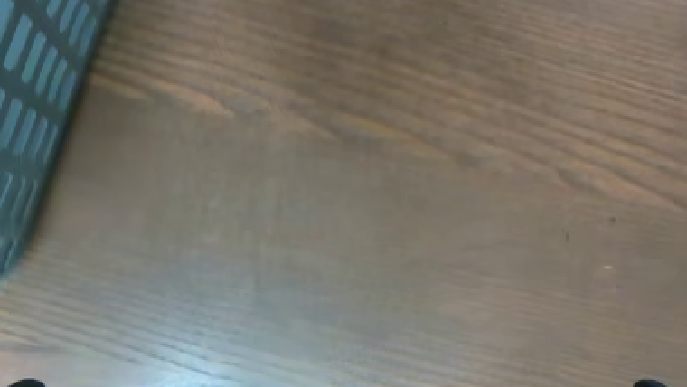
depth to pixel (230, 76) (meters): 0.426
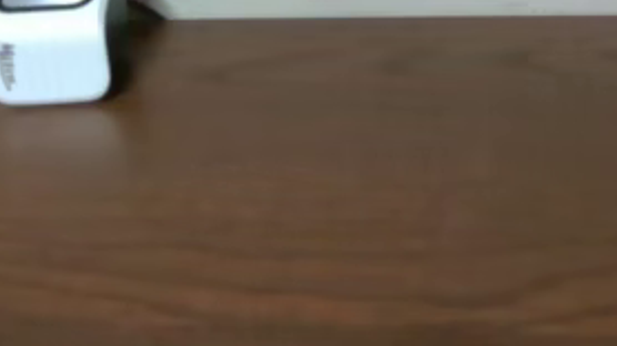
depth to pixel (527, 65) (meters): 0.526
